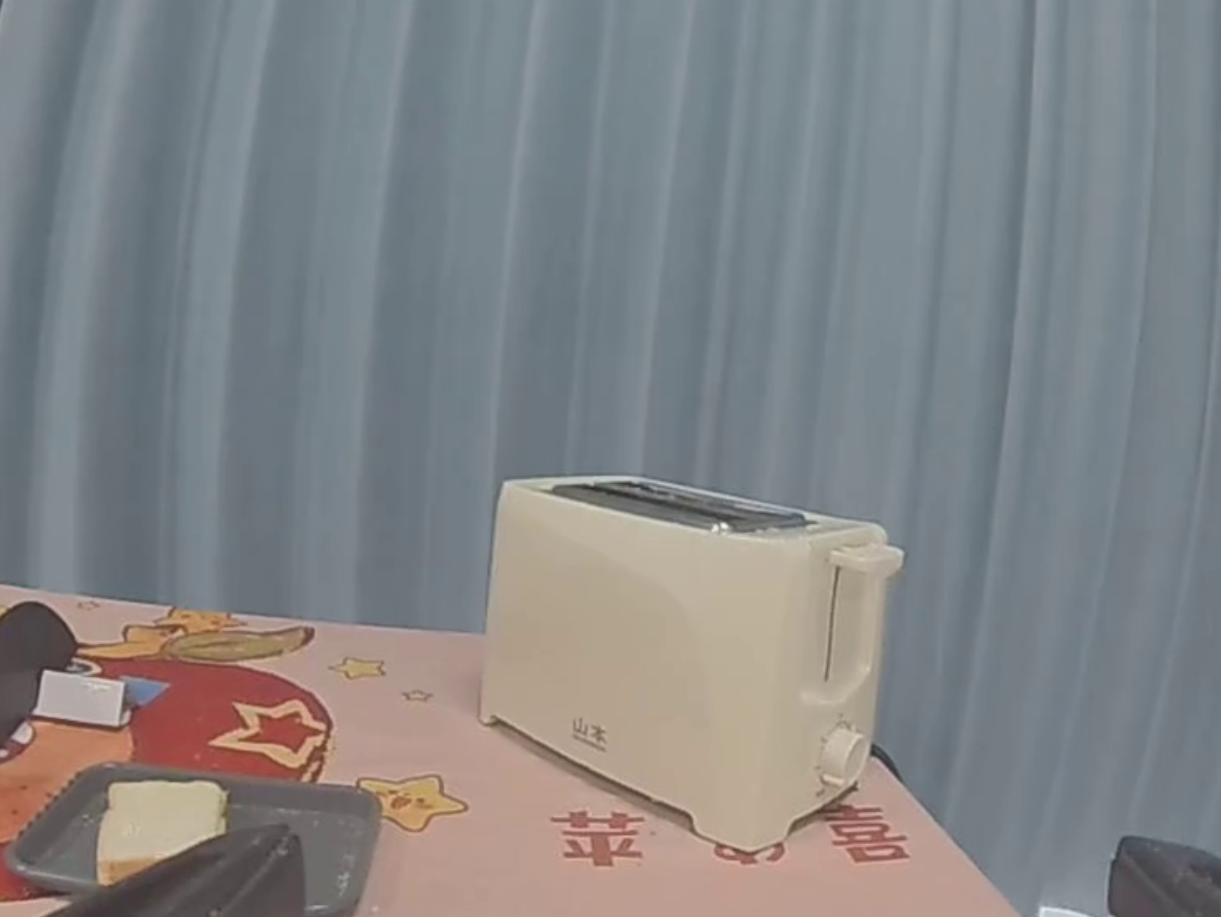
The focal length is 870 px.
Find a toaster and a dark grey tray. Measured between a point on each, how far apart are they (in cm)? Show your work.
Toaster: at (686, 639), depth ~ 42.7 cm
Dark grey tray: at (331, 817), depth ~ 38.1 cm
Offset across the image ~ 19.2 cm
Depth offset = 42.7 - 38.1 = 4.6 cm
Straight-line distance = sqrt(offset across the image**2 + depth offset**2) = sqrt(19.2**2 + 4.6**2) = 19.7 cm
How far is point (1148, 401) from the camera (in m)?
1.376
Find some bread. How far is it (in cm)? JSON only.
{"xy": [153, 817], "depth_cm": 31.5}
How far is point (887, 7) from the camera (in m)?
1.239
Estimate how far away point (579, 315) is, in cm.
120.1
